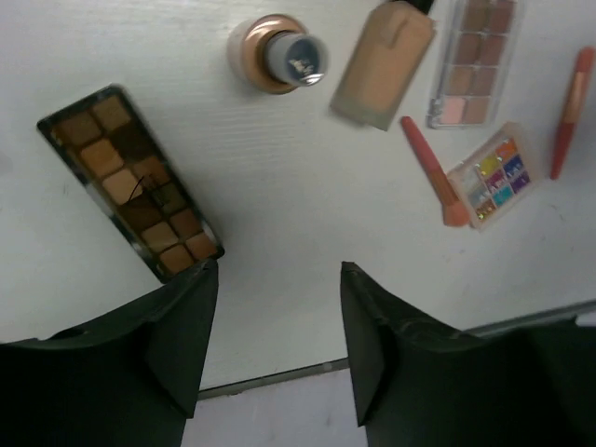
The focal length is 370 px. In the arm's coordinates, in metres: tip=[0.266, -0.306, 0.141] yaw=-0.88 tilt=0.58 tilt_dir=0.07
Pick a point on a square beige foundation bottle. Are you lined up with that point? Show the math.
Square beige foundation bottle: pixel (398, 33)
Going straight down, the gripper lands at: (223, 184)
Error right in the picture ≈ 0.102 m
Error up in the picture ≈ 0.092 m
Picture right, in the arm's axes = (cos(yaw), sin(yaw)) = (cos(-0.88), sin(-0.88)) = (0.637, -0.771)
Picture up, in the arm's axes = (-sin(yaw), cos(yaw)) = (0.771, 0.637)
Move = error right * picture right + error up * picture up = 0.102 * (0.637, -0.771) + 0.092 * (0.771, 0.637) = (0.136, -0.020) m
Goal = tip + move = (0.266, -0.306) + (0.136, -0.020) = (0.402, -0.326) m
Distance to move = sqrt(0.136^2 + (-0.020)^2) = 0.137 m
Lined up (within 0.02 m)? 0.137 >= 0.02, so no
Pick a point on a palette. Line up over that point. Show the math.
Palette: pixel (100, 135)
Going straight down, the gripper lands at: (223, 184)
Error right in the picture ≈ -0.070 m
Error up in the picture ≈ 0.039 m
Picture right, in the arm's axes = (cos(yaw), sin(yaw)) = (cos(-0.88), sin(-0.88)) = (0.637, -0.771)
Picture up, in the arm's axes = (-sin(yaw), cos(yaw)) = (0.771, 0.637)
Move = error right * picture right + error up * picture up = -0.070 * (0.637, -0.771) + 0.039 * (0.771, 0.637) = (-0.015, 0.079) m
Goal = tip + move = (0.266, -0.306) + (-0.015, 0.079) = (0.251, -0.227) m
Distance to move = sqrt((-0.015)^2 + 0.079^2) = 0.080 m
Lined up before moving (within 0.02 m)? 0.080 >= 0.02, so no
